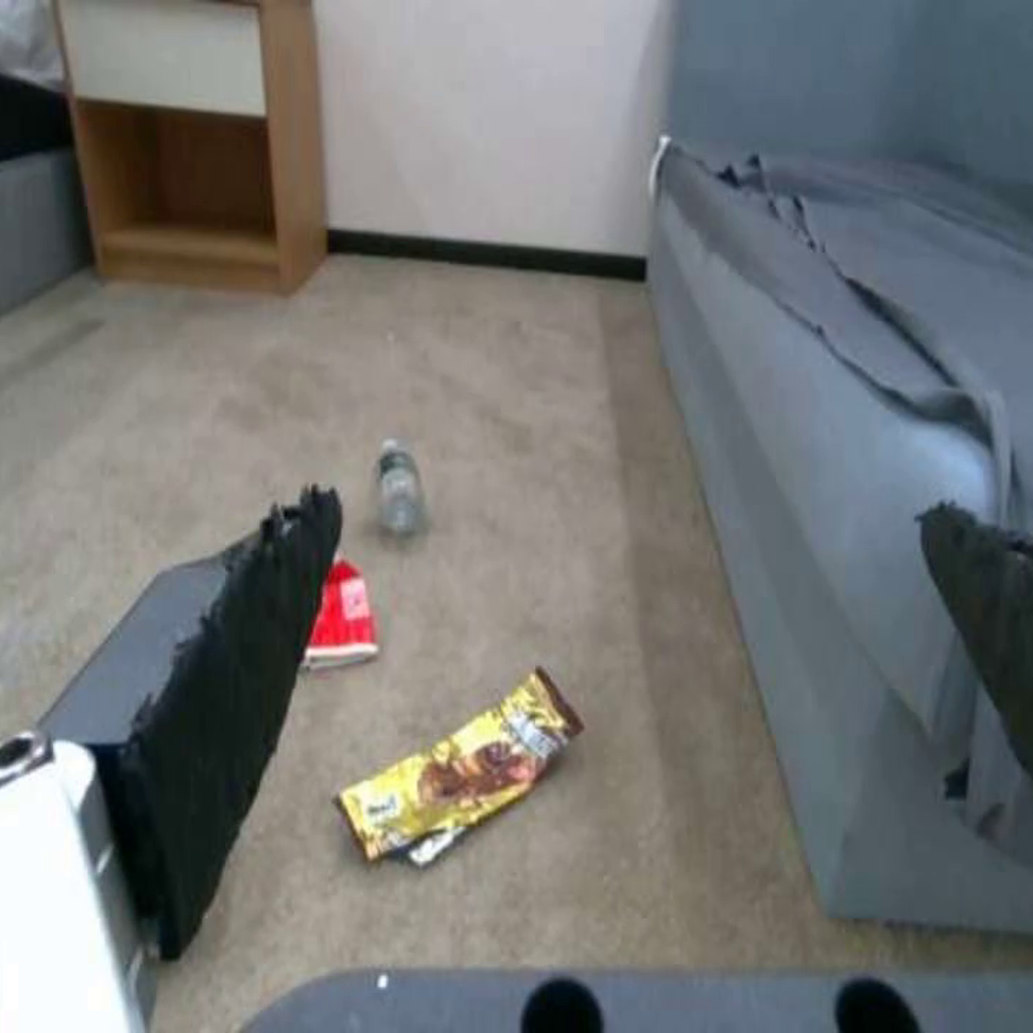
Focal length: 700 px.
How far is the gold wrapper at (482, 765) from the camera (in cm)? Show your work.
Physical size ≈ 19.7 cm
Opposite edges: (358, 843), (571, 710)
Apparent size = √((571 - 358)² + (843 - 710)²) = 251 px
Depth = focal length × physical size / apparent size = 700 × 19.7 / 251 = 54.9 cm
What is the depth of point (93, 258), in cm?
153.8
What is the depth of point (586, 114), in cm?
168.5
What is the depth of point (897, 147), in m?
1.529
